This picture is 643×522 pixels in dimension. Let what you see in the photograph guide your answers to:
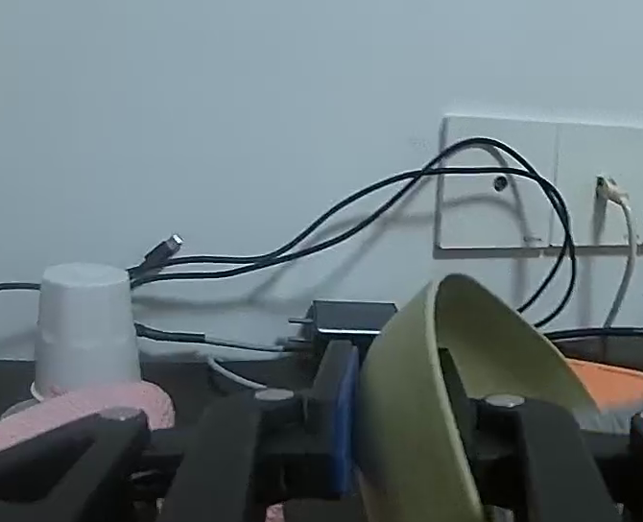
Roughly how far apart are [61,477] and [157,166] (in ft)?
1.204

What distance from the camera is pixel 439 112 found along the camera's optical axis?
0.465 m

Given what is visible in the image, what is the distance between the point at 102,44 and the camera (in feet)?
1.357

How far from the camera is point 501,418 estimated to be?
105 millimetres

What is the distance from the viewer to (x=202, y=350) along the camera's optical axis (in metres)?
0.459

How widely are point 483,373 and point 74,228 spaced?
329mm

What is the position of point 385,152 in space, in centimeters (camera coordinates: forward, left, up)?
(46.3, -4.1, 7.1)

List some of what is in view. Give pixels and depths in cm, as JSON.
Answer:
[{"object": "upturned white cup", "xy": [86, 333], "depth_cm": 35.7}]

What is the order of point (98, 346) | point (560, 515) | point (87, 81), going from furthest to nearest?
point (87, 81) → point (98, 346) → point (560, 515)

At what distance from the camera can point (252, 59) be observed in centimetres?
43.4

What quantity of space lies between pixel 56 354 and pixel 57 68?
17.6 centimetres

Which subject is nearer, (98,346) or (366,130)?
(98,346)

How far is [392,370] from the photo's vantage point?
0.121m

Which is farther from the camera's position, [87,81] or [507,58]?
[507,58]

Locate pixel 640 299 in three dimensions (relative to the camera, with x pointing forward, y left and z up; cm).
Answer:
(52.7, -25.0, -3.4)

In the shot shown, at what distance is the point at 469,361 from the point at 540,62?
358 mm

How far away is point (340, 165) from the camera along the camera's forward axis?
1.509 ft

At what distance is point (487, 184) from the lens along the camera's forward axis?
0.477 metres
